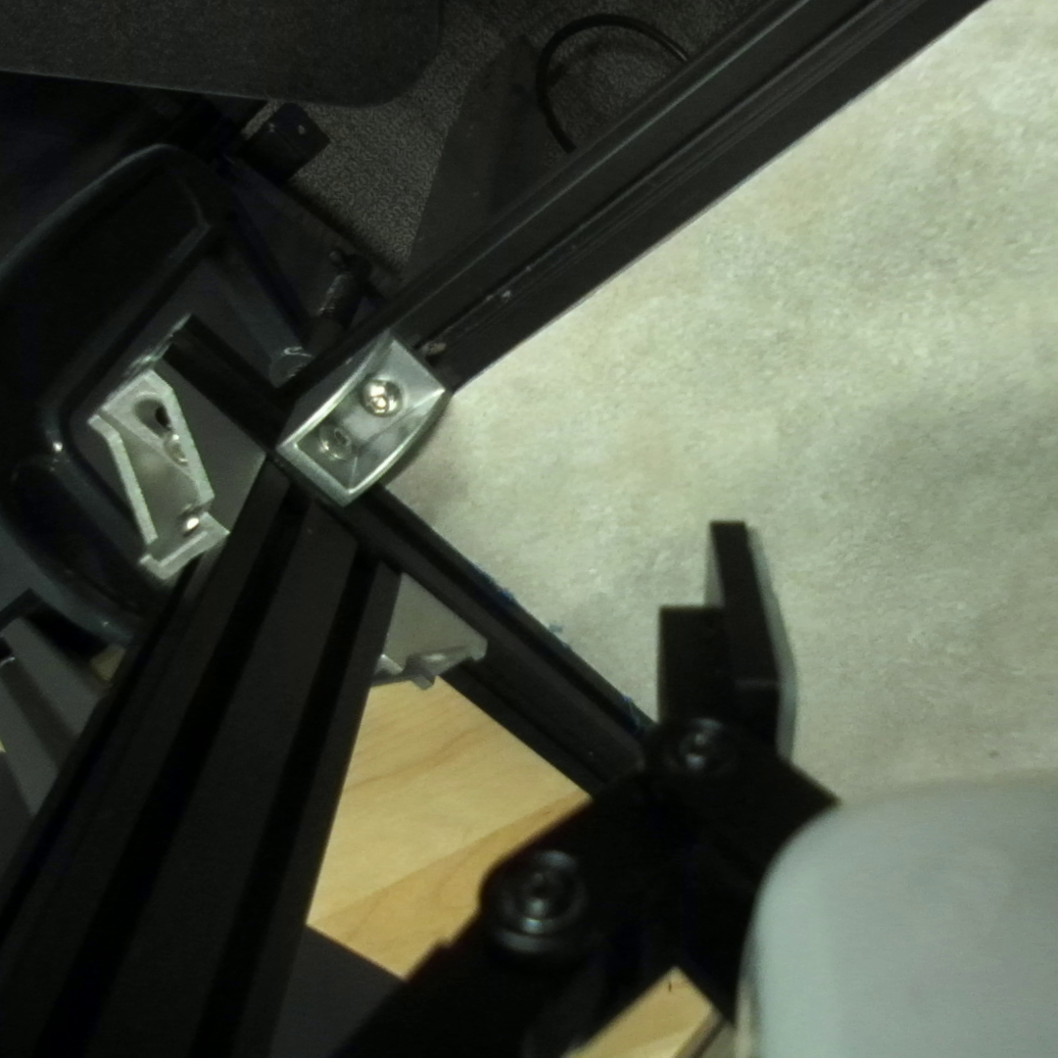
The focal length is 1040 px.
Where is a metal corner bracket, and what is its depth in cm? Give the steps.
Location: (363, 416)
Edges: (311, 482), (418, 359)
Size in pixels = sqrt((418 - 311)^2 + (482 - 359)^2) = 163 px
Real size: about 3.5 cm
Depth = focal length * real size / size in pixels = 1040 * 3.5 / 163 = 22.3 cm
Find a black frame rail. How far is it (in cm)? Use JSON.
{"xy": [657, 179], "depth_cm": 20.4}
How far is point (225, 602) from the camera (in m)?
0.19
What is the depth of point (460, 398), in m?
0.23
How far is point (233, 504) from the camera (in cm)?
20.2
